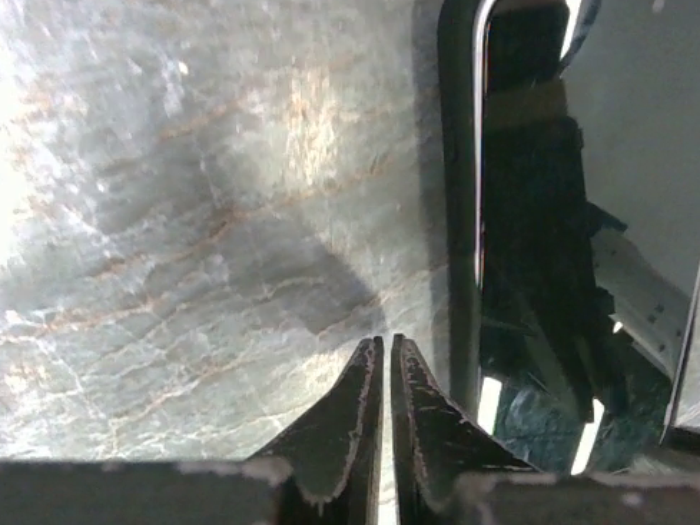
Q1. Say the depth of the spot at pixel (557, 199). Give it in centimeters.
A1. 14.5 centimeters

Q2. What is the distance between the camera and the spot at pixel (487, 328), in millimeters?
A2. 154 millimeters

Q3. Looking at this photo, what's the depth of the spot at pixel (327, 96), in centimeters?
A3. 13.4 centimeters

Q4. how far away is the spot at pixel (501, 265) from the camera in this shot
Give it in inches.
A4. 5.8 inches

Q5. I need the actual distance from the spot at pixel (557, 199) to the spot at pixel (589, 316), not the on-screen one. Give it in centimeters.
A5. 3.6 centimeters

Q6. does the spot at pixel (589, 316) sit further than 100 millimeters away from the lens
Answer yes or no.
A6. Yes

